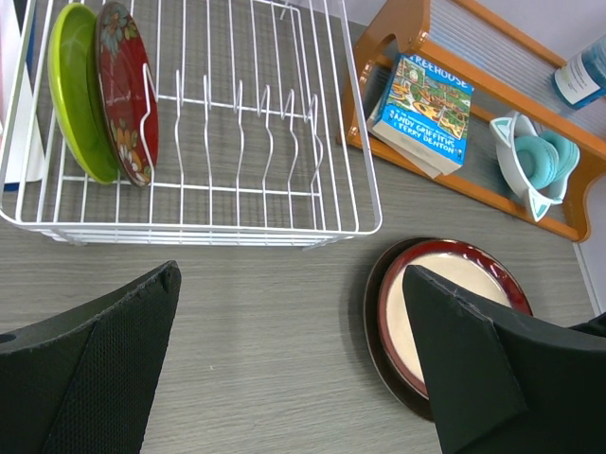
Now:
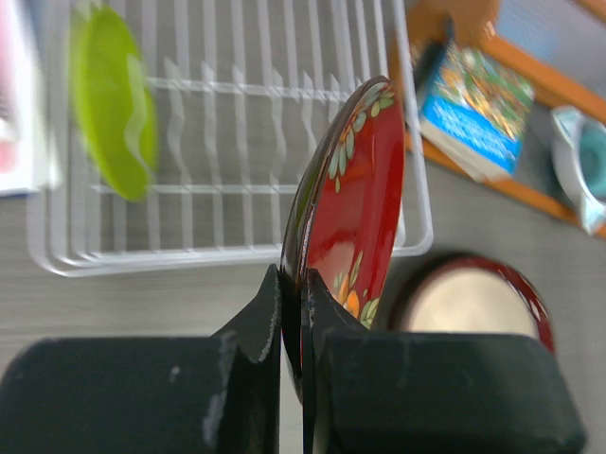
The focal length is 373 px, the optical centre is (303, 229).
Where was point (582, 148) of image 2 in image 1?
[518, 148]
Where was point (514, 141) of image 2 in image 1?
[460, 138]
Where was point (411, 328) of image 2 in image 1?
[389, 309]
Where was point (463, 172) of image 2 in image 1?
[420, 171]
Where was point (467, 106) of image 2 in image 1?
[415, 110]
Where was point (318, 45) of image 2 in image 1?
[283, 68]
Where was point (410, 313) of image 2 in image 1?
[386, 293]
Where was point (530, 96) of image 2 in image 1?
[469, 106]
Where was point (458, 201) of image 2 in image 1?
[419, 198]
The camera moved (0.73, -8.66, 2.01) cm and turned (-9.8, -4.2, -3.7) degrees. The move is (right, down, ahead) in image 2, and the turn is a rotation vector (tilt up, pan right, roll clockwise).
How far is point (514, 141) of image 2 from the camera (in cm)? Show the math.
In image 1: (460, 138)
Lens distortion: small
With the camera's turn undone = (460, 138) rotated by (9.8, 4.2, 3.7) degrees = (512, 75)
Parallax in y = 75 − 141 = -66 px
Pixels from centre = 75 − 229 = -154 px
Depth = (focal length × move down − pixels from centre × move ahead) / parallax = (373 × (-8.66) − (-154) × 2.01) / (-66) = (-3230.18 − (-309.54)) / (-66) = -2920.64 / (-66) = 44.3 cm
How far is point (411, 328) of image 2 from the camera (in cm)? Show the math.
In image 1: (389, 309)
Lens distortion: small
With the camera's turn undone = (389, 309) rotated by (9.8, 4.2, 3.7) degrees = (413, 251)
Parallax in y = 251 − 328 = -77 px
Pixels from centre = 251 − 229 = 22 px
Depth = (focal length × move down − pixels from centre × move ahead) / parallax = (373 × (-8.66) − 22 × 2.01) / (-77) = (-3230.18 − 44.22) / (-77) = -3274.4 / (-77) = 42.5 cm
